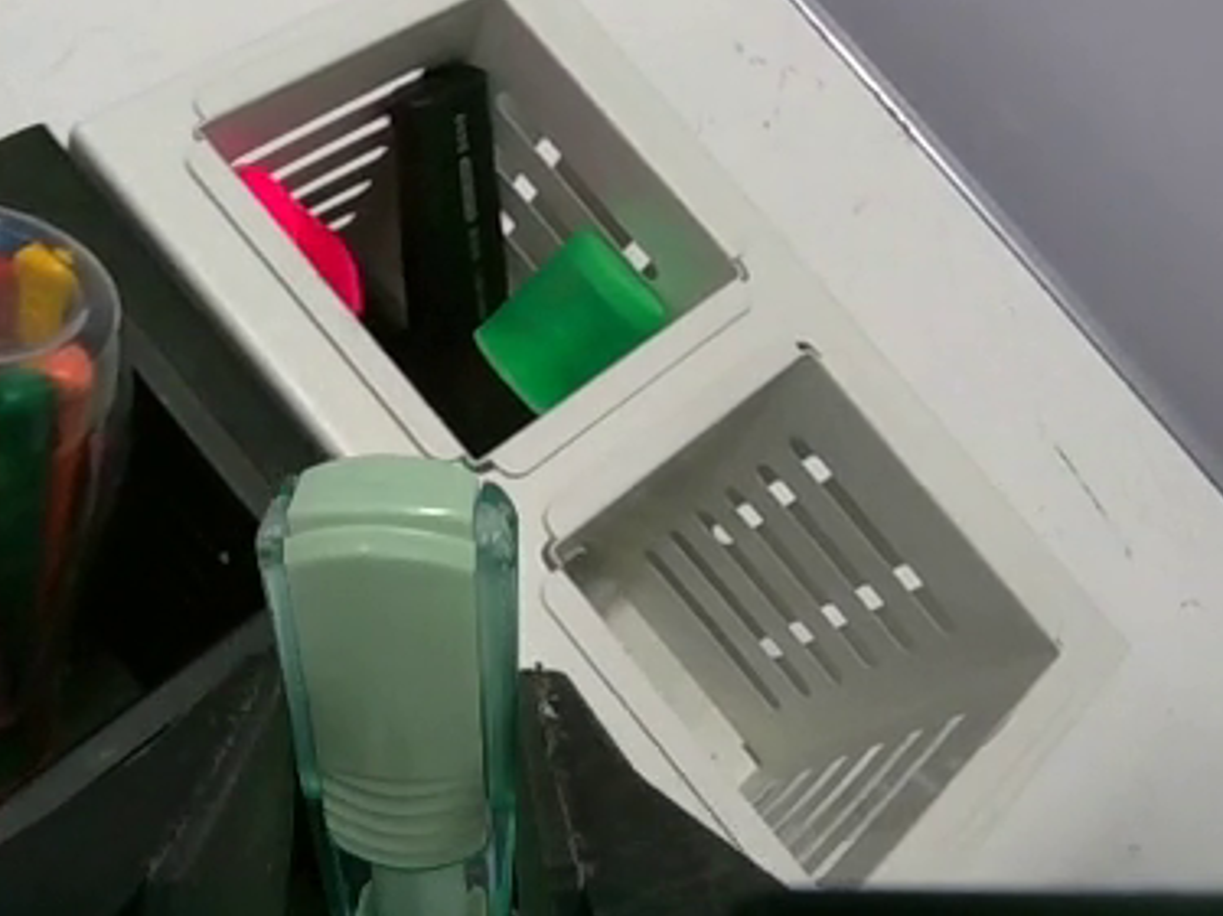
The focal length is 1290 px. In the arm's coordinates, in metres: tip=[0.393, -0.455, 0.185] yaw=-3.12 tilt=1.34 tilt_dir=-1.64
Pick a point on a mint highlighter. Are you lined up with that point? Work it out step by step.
Mint highlighter: pixel (386, 552)
Spot straight below the gripper: (405, 694)
Offset right in the image: about -0.012 m
Offset up in the image: about 0.005 m
Image right, in the arm's axes = (cos(yaw), sin(yaw)) = (cos(-3.12), sin(-3.12)) = (-1.000, -0.022)
Image up, in the arm's axes = (-sin(yaw), cos(yaw)) = (0.022, -1.000)
Move = offset right * image right + offset up * image up = -0.012 * (-1.000, -0.022) + 0.005 * (0.022, -1.000) = (0.012, -0.005) m
Goal = tip + move = (0.393, -0.455) + (0.012, -0.005) = (0.405, -0.460) m
Distance to move = sqrt(0.012^2 + (-0.005)^2) = 0.013 m
Lined up (within 0.02 m)? 0.013 < 0.02, so yes
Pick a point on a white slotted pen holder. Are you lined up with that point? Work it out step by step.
White slotted pen holder: pixel (784, 588)
Spot straight below the gripper: (405, 694)
Offset right in the image: about 0.118 m
Offset up in the image: about 0.066 m
Image right, in the arm's axes = (cos(yaw), sin(yaw)) = (cos(-3.12), sin(-3.12)) = (-1.000, -0.022)
Image up, in the arm's axes = (-sin(yaw), cos(yaw)) = (0.022, -1.000)
Move = offset right * image right + offset up * image up = 0.118 * (-1.000, -0.022) + 0.066 * (0.022, -1.000) = (-0.117, -0.069) m
Goal = tip + move = (0.393, -0.455) + (-0.117, -0.069) = (0.276, -0.524) m
Distance to move = sqrt((-0.117)^2 + (-0.069)^2) = 0.136 m
Lined up (within 0.02 m)? 0.136 >= 0.02, so no
